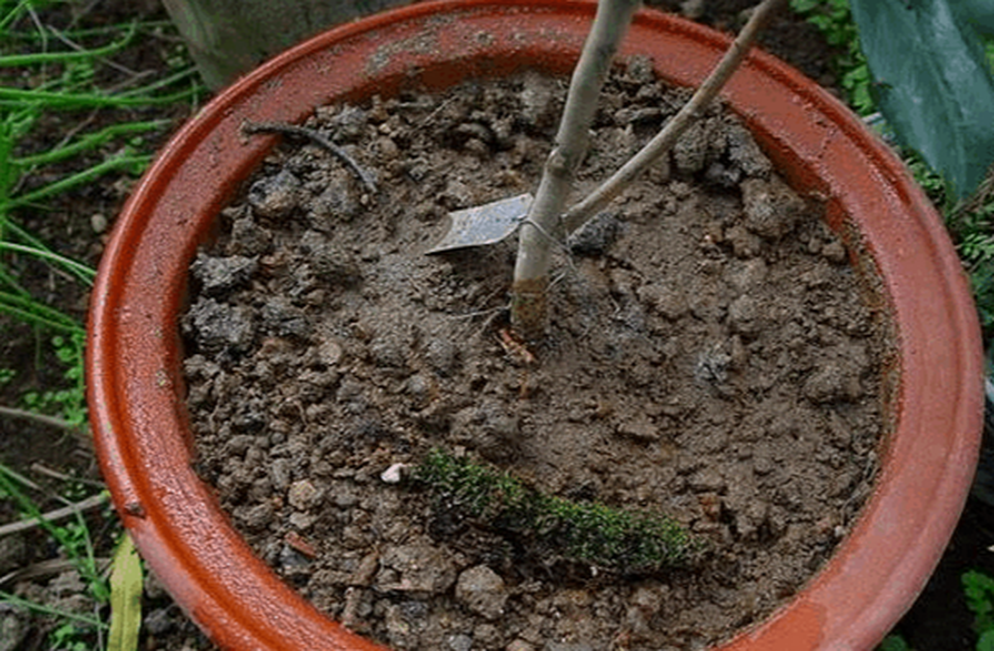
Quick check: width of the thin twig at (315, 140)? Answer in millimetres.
4 mm
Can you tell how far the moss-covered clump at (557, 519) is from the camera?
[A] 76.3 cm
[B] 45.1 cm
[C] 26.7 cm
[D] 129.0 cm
A
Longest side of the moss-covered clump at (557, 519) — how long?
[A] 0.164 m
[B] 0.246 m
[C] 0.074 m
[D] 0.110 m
D
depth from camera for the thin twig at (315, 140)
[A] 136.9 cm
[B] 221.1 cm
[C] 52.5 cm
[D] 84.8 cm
D
